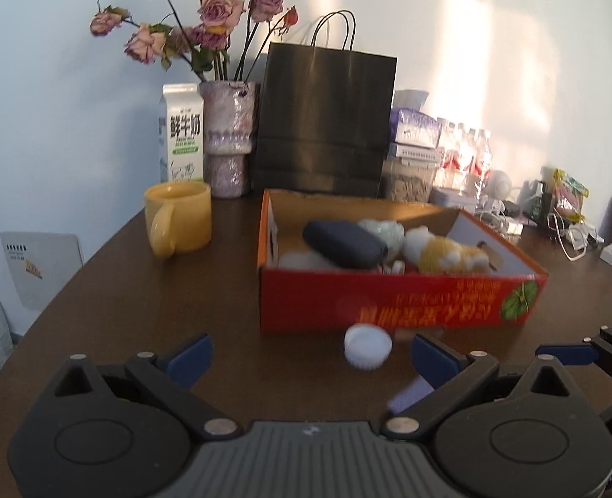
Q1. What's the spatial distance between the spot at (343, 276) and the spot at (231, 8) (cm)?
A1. Around 46.8 centimetres.

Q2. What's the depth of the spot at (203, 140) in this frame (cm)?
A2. Around 56.2 centimetres.

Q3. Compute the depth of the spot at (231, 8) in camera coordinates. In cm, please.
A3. Around 38.9 centimetres.

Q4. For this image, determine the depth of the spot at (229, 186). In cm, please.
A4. Around 62.0 centimetres.

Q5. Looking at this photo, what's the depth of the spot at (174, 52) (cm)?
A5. Around 45.1 centimetres.

